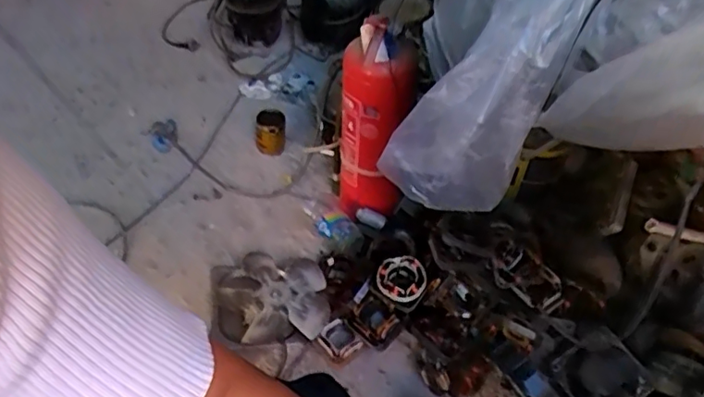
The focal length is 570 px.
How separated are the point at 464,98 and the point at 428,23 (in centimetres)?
21.8

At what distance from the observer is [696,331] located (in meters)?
0.980

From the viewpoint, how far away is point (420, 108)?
1.941 ft

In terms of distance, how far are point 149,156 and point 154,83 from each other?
303 mm

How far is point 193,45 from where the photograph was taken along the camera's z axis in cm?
152.6

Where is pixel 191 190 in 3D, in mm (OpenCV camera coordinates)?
(-337, -18, 1209)

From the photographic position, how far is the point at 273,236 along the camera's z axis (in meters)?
1.133

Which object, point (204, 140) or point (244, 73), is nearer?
point (204, 140)

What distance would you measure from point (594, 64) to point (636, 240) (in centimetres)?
71.8

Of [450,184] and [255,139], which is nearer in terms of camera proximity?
[450,184]

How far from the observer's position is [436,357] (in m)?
0.877

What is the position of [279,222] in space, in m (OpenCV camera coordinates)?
(-0.147, 0.049, 1.166)

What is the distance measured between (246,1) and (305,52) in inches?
8.05

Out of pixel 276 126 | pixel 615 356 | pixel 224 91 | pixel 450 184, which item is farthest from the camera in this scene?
pixel 224 91

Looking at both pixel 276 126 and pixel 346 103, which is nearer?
pixel 346 103

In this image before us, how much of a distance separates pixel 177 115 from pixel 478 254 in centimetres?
82.6

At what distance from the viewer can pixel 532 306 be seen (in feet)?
2.987

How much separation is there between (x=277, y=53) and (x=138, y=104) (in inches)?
16.68

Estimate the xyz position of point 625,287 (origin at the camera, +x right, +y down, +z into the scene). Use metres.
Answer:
(0.503, 0.163, 1.058)

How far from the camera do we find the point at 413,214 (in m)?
1.087

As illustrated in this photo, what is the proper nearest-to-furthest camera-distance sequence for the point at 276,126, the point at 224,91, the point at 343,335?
the point at 343,335 < the point at 276,126 < the point at 224,91

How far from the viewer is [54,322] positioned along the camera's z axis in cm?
23.5

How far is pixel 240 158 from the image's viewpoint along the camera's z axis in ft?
4.315
